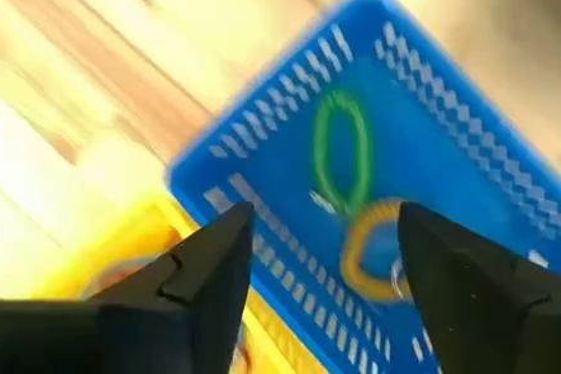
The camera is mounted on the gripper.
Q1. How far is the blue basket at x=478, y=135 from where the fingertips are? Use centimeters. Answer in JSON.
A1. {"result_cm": 8.9}

